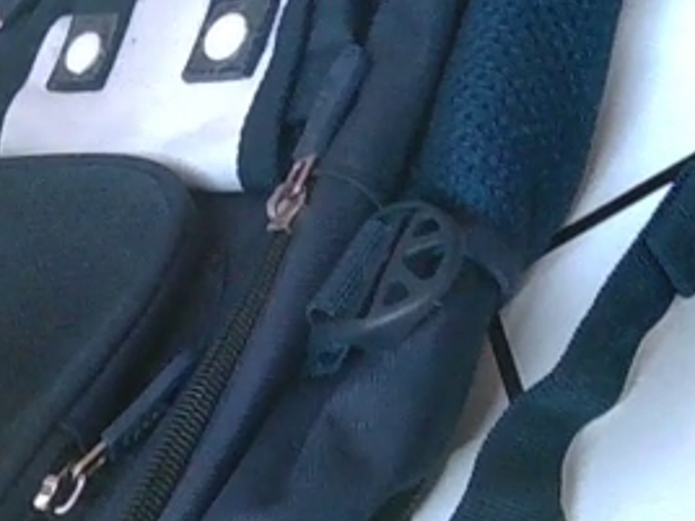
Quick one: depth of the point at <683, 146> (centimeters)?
Close to 22.6 cm.

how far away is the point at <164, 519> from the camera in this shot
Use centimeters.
The point at <164, 519> sits about 19.3 cm away.

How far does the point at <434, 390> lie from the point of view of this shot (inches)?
I'd estimate 7.9 in.

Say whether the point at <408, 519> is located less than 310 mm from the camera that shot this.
Yes

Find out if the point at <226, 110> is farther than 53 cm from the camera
No

